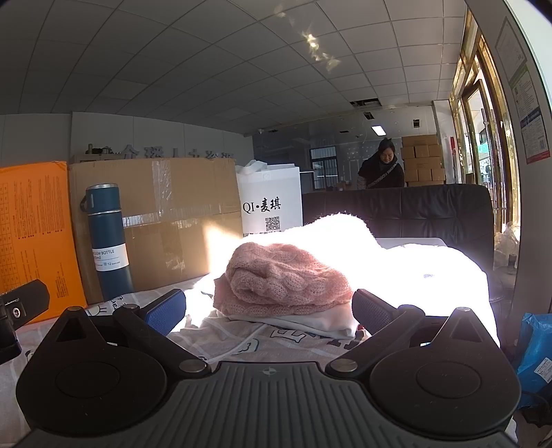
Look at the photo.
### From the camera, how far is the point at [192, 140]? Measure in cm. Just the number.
453.5

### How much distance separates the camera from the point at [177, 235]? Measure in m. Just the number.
0.516

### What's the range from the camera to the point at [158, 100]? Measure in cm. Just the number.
319.3

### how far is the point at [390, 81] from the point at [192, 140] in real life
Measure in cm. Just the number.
358.4

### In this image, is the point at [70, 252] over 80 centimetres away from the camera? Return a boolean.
false

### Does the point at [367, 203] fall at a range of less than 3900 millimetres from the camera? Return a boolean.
true

